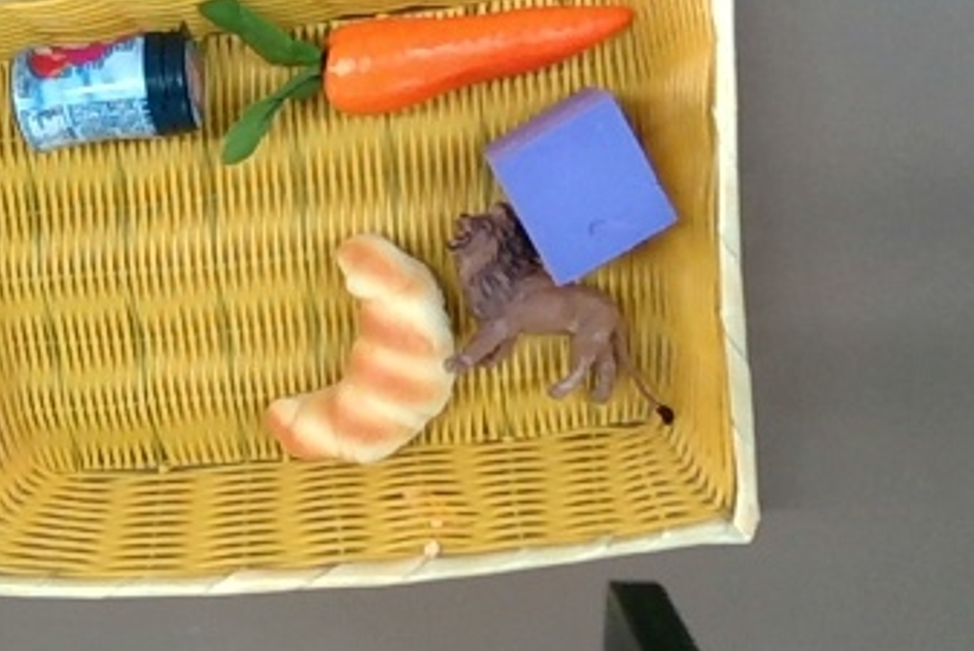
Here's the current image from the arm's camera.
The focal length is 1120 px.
If you slide a sheet of paper down over the printed photo from its top edge, which of the striped croissant toy at (397,383) or the toy carrot at (391,62) gets hidden first?
A) the toy carrot
B) the striped croissant toy
A) the toy carrot
At the same range, which of the yellow basket at (102,311) or the small labelled bottle at (128,91) would return more points to a depth camera?
A) the small labelled bottle
B) the yellow basket
B) the yellow basket
In a smallest-to-largest lineup, would putting the small labelled bottle at (128,91) after the yellow basket at (102,311) be a mistake?
A) yes
B) no
A) yes
Suppose the toy carrot at (391,62) is dragged straight away from the small labelled bottle at (128,91). Which way does it move in the camera's view, left or right?
A) right
B) left
A) right
If I drag the toy carrot at (391,62) straight away from the small labelled bottle at (128,91), which way does it move in the image, left or right?
A) left
B) right
B) right
To hide the part of the yellow basket at (102,311), which half of the photo should you cover, the right or left?
A) left
B) right
A) left
